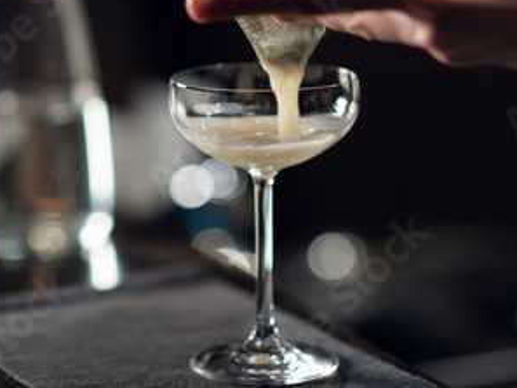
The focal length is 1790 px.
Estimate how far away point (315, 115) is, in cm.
85.8
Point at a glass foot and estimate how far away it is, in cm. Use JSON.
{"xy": [265, 364], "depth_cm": 85.0}
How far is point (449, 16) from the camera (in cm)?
76.7
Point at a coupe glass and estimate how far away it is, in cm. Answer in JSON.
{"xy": [263, 150], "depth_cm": 86.6}
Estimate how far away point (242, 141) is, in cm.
86.4
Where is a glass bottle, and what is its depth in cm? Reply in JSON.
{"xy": [25, 105], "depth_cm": 107.2}
